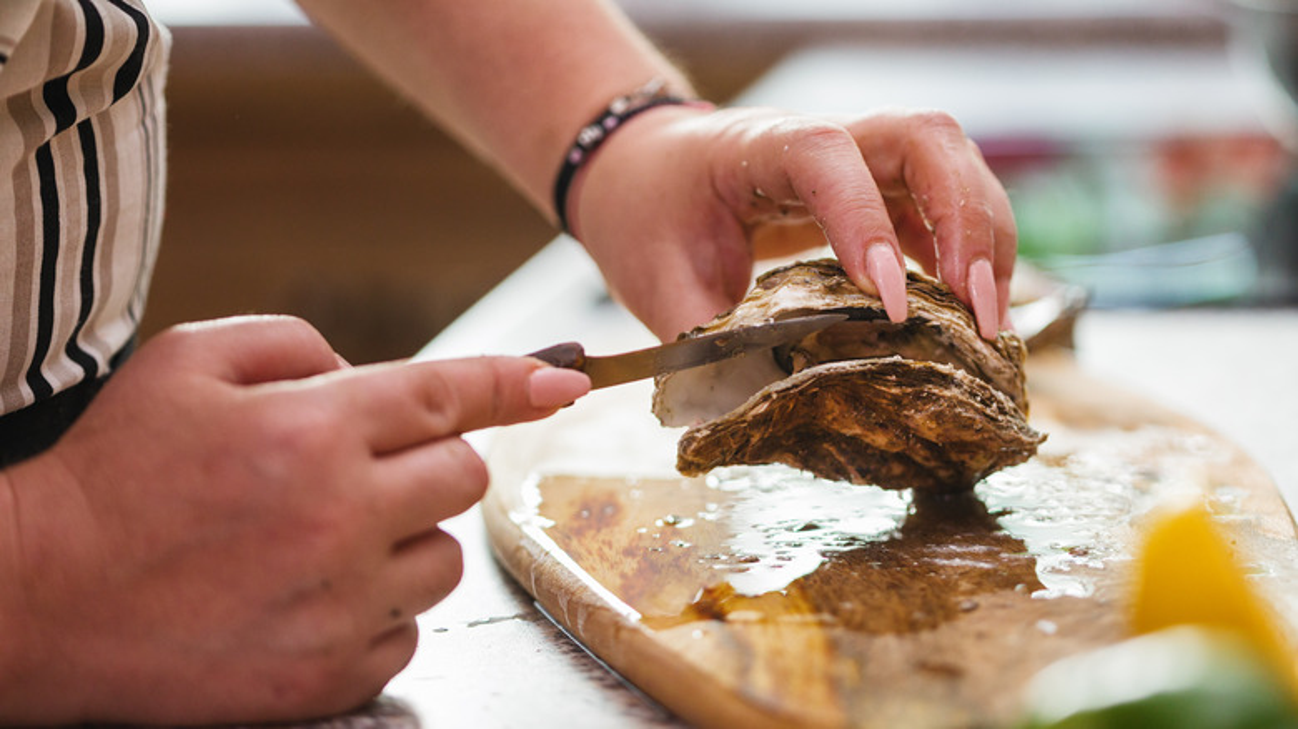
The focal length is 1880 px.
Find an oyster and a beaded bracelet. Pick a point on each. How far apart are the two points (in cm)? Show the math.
Oyster: at (857, 390), depth ~ 51.5 cm
Beaded bracelet: at (604, 132), depth ~ 61.8 cm
Offset in the image plane ~ 11.0 cm
Depth offset = 61.8 - 51.5 = 10.3 cm
Distance = sqrt(offset in the image plane**2 + depth offset**2) = sqrt(11.0**2 + 10.3**2) = 15.1 cm
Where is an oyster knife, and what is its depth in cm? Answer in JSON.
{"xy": [684, 350], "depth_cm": 50.9}
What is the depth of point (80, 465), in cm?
42.3
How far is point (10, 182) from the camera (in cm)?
46.1
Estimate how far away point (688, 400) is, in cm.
55.0
